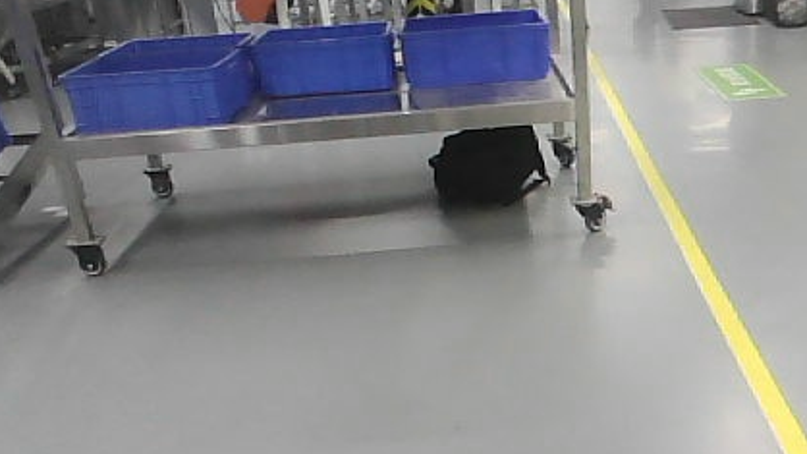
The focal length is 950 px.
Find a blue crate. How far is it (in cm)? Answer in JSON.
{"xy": [182, 80], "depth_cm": 257.5}
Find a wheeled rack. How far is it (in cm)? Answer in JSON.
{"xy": [558, 99], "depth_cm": 262.6}
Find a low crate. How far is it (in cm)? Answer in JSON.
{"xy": [348, 56], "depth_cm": 290.1}
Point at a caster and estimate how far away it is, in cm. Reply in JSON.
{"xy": [593, 209], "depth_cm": 272.9}
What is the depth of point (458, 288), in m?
2.450
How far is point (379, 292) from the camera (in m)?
2.450
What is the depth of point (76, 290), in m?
2.571
